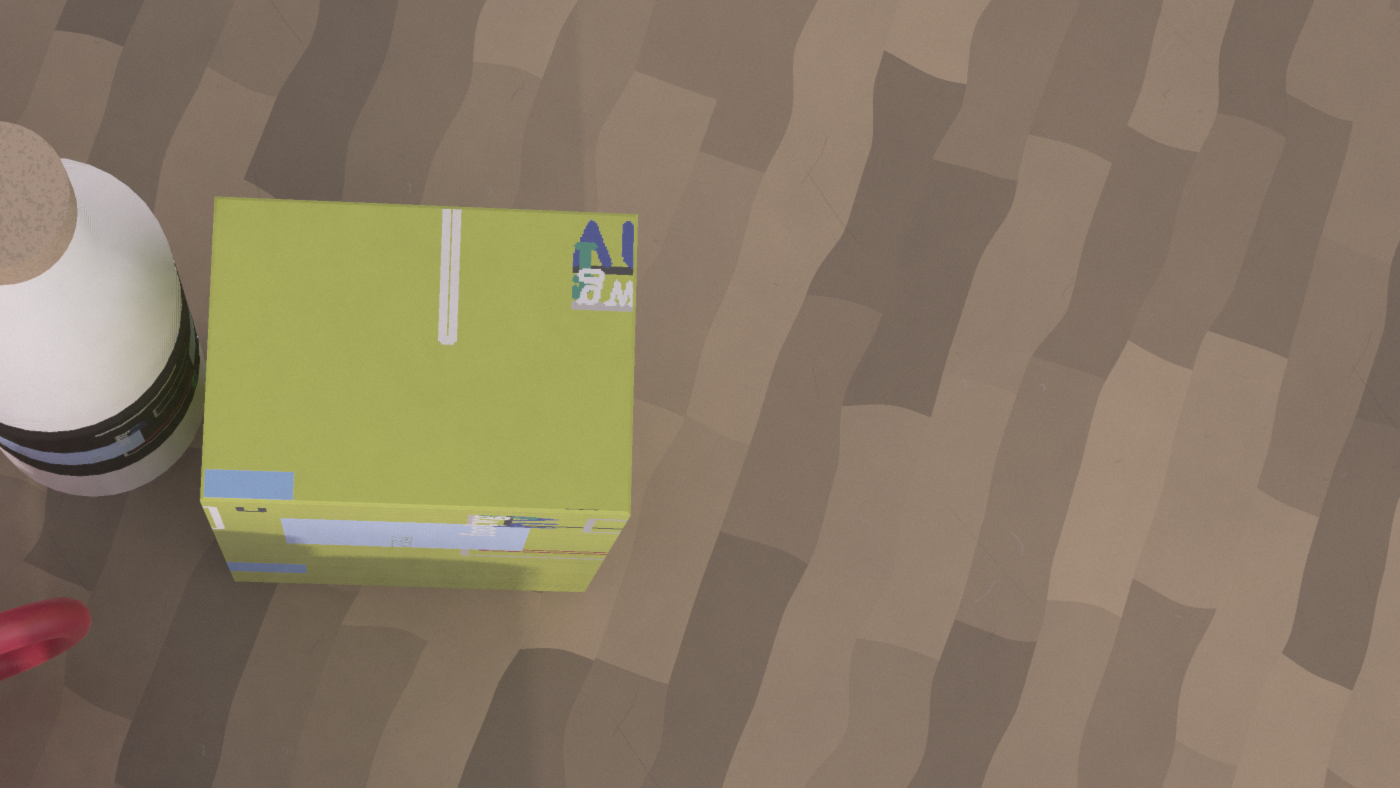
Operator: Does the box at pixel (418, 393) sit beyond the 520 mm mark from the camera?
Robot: yes
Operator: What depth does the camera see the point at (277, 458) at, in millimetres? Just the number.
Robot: 701
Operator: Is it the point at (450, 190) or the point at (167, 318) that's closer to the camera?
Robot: point at (167, 318)
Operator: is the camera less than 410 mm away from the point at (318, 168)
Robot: no
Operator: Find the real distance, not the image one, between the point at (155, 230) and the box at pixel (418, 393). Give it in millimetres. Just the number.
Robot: 76
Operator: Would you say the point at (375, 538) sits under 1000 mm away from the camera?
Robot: yes
